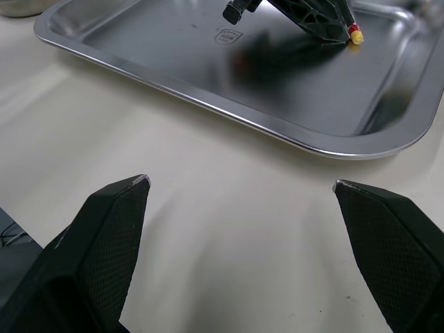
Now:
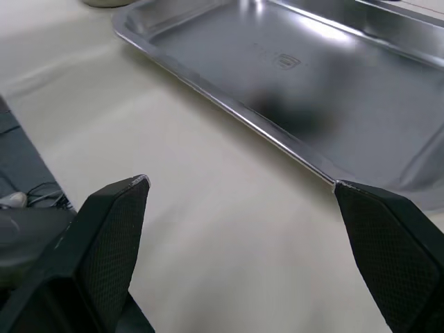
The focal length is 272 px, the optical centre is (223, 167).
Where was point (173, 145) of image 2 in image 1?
[134, 143]
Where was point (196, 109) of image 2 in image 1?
[149, 102]
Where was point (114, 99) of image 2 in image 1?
[60, 110]
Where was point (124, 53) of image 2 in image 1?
[59, 60]
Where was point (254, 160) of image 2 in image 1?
[219, 139]
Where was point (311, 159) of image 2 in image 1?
[272, 123]
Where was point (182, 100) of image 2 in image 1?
[133, 95]
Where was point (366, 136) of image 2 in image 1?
[320, 92]
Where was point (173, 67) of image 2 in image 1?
[114, 63]
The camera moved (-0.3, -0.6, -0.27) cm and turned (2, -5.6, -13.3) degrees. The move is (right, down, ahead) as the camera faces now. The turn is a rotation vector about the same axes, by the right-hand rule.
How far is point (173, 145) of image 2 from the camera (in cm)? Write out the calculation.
In image 1: (134, 143)
Lens distortion: small
Without the rotation = (134, 143) rotated by (-2, 5.6, 13.3) degrees = (169, 137)
Disparity in y = 137 - 145 = -8 px, too small to triangulate
Depth by eye ≈ 19.5 cm
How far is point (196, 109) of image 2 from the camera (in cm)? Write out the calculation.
In image 1: (149, 102)
Lens distortion: small
Without the rotation = (149, 102) rotated by (-2, 5.6, 13.3) degrees = (192, 101)
Disparity in y = 101 - 109 = -8 px, too small to triangulate
Depth by eye ≈ 21.5 cm
